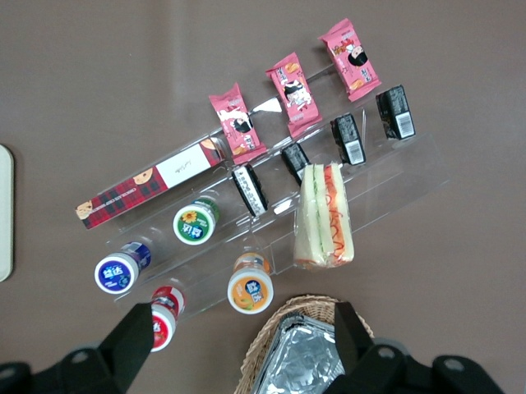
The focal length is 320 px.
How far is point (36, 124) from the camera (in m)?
0.570
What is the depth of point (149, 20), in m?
0.553
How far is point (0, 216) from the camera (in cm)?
58.4
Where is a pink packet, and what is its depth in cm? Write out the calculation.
Position in the image: (357, 73)
Opposite edges: (333, 27), (366, 92)
Span in pixels = √((366 − 333)² + (92 − 27)²) = 73 px
True span ≈ 11.7 cm
Distance = focal length × true span / span in pixels = 320 × 11.7 / 73 = 51.3 cm
